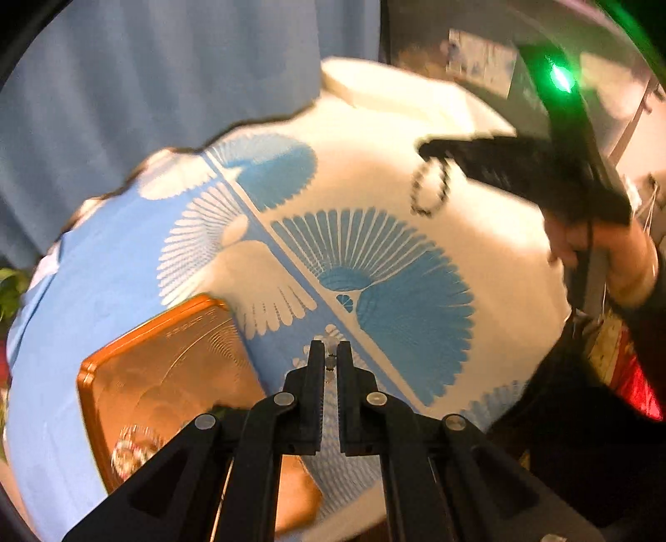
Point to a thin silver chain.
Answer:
(331, 366)

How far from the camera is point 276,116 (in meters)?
0.483

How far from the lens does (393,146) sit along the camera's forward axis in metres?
0.421

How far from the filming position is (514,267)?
11.21 inches

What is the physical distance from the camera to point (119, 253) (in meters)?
0.309

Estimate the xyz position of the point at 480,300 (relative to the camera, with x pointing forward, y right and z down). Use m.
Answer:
(0.261, 0.173, 0.021)

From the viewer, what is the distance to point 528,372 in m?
0.214

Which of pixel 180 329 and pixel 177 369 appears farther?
pixel 180 329

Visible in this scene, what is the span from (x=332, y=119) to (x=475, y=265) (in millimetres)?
427

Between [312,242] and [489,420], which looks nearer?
[489,420]

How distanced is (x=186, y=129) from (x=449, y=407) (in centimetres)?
58.8

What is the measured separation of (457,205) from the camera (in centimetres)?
34.1

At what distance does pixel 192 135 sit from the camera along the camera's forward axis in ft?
1.252

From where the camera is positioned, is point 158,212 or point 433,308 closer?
point 433,308

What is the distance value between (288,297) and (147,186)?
0.404m

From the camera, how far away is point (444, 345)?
0.777 ft

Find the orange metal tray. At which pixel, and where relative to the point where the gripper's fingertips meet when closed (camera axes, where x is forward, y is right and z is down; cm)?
[167,355], offset (10.5, -18.2, 4.5)

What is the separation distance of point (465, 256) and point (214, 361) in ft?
1.031

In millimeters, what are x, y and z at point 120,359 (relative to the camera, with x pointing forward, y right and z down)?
(227, -260, 94)
